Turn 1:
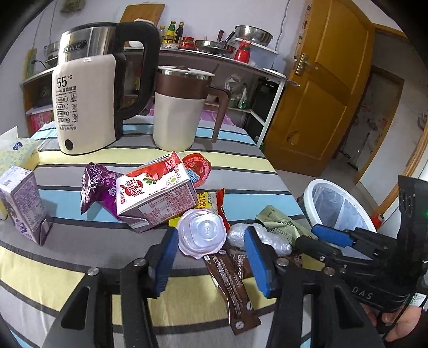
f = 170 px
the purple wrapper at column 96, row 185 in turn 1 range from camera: 12.9 cm.
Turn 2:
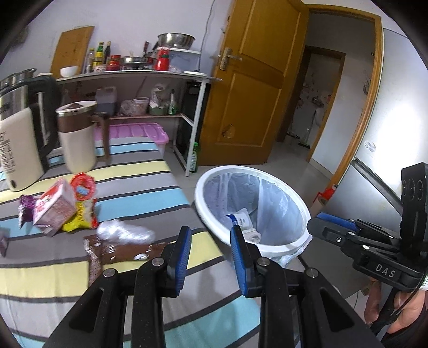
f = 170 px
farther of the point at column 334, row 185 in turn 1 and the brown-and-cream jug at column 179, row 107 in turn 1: The point at column 334, row 185 in turn 1.
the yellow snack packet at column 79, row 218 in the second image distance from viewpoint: 16.2 cm.
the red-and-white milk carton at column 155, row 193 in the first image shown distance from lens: 13.0 cm.
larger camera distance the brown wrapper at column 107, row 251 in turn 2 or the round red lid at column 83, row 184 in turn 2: The round red lid.
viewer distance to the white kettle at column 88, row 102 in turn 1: 16.8 cm.
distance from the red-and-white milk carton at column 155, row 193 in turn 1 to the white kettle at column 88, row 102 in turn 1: 19.4 cm.
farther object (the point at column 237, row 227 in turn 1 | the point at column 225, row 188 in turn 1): The point at column 225, row 188 in turn 1.
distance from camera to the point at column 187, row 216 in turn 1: 15.0 cm.
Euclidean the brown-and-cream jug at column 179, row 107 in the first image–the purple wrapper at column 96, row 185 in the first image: 15.4 cm.
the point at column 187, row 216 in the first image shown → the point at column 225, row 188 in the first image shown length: 9.3 cm.
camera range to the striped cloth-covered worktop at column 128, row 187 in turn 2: 26.3 cm.
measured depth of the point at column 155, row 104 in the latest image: 102.8 cm.
